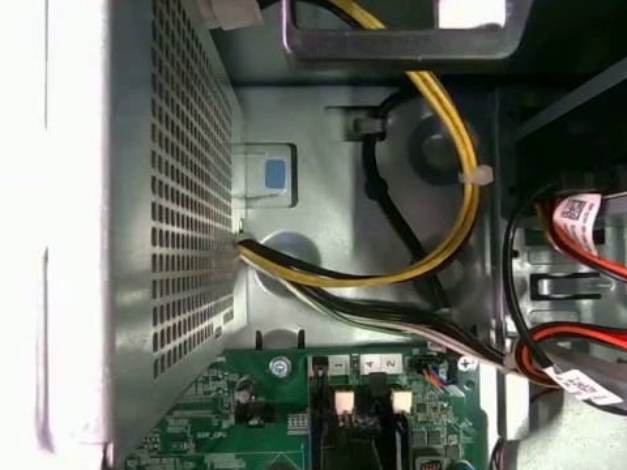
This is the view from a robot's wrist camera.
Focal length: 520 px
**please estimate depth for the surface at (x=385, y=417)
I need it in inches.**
The surface at (x=385, y=417) appears at a camera distance of 7.4 in.

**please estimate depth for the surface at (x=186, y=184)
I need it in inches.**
The surface at (x=186, y=184) appears at a camera distance of 4.2 in.

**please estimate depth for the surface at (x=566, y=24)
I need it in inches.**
The surface at (x=566, y=24) appears at a camera distance of 6.2 in.

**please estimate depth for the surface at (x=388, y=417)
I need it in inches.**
The surface at (x=388, y=417) appears at a camera distance of 7.4 in.

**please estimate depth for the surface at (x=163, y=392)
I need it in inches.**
The surface at (x=163, y=392) appears at a camera distance of 3.4 in.

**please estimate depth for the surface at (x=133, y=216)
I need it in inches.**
The surface at (x=133, y=216) appears at a camera distance of 2.8 in.

